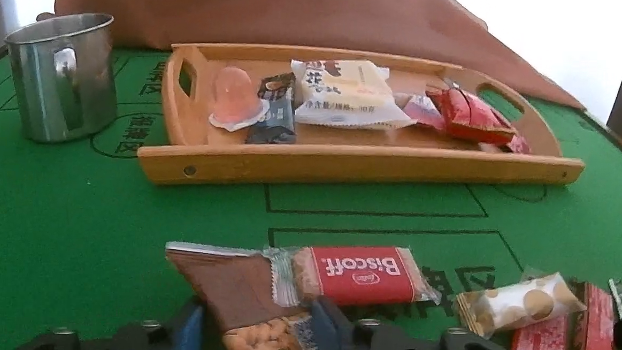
1. Making a two-panel strip of the white packet at 342,93 and the steel mug at 63,77 arranged as they are in the photo, which panel goes on the left, the white packet at 342,93 or the steel mug at 63,77?
the steel mug
2. Scanning the photo from left to right, which object comes up first: the brown peanut packet at 253,316 or the steel mug at 63,77?
the steel mug
